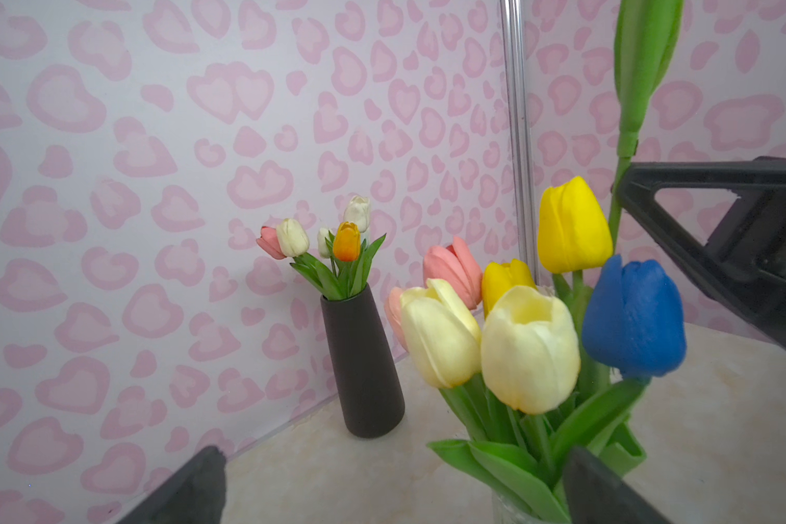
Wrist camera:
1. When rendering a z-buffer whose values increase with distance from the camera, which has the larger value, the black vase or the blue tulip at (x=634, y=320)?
The black vase
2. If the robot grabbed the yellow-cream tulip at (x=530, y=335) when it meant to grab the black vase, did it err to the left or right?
Right
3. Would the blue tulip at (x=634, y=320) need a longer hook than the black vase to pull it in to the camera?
No
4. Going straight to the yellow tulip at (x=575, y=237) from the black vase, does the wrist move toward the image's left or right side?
Right
